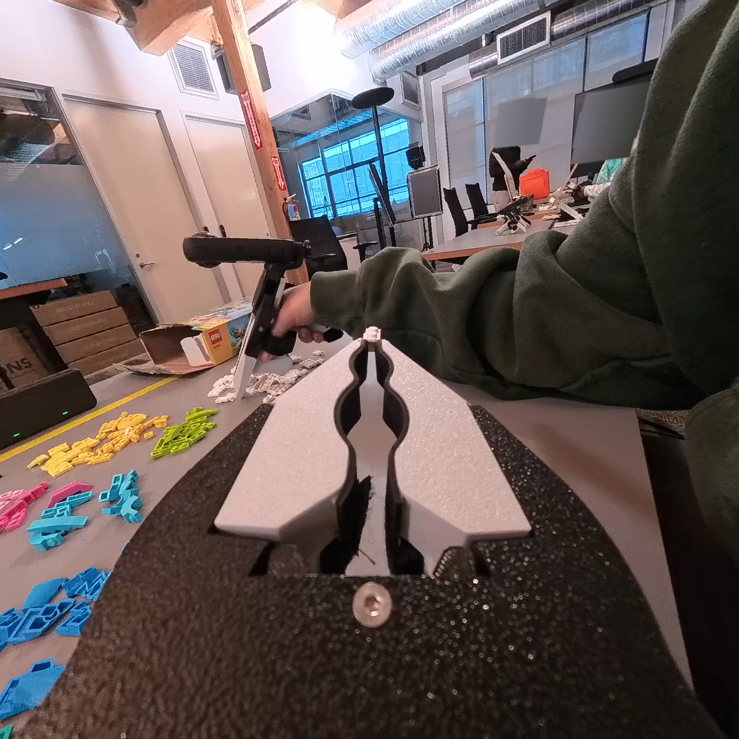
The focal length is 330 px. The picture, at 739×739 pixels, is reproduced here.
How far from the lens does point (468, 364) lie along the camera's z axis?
0.992 feet

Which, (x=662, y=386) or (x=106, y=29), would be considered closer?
(x=662, y=386)

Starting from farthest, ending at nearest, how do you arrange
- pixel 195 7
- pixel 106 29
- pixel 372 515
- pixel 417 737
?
pixel 106 29 → pixel 195 7 → pixel 372 515 → pixel 417 737

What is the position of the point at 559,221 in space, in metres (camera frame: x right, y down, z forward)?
(1.076, -0.833, 1.876)

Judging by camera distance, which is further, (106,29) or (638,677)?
(106,29)

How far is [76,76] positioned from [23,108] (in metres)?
0.582

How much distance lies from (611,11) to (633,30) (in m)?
0.669

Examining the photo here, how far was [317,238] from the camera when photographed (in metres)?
2.779

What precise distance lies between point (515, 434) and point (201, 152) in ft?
17.123

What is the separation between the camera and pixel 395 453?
8.0cm

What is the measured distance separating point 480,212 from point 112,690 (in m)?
4.470

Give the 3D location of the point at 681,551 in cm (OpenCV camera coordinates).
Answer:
(15.0, 8.7, 15.7)

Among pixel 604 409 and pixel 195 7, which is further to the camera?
pixel 195 7

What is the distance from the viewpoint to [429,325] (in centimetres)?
32.6

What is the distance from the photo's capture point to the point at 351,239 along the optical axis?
4685 millimetres

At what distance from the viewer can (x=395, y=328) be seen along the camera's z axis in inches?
13.31

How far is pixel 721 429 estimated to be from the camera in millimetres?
148

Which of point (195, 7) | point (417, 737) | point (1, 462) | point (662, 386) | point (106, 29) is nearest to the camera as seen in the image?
point (417, 737)

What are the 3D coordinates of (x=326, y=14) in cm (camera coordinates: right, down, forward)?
(-51.0, -426.0, 404.5)

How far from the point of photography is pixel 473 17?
394.3 centimetres

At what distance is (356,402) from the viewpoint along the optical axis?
106mm

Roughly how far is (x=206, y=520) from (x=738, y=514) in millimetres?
194

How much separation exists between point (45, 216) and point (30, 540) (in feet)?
13.442
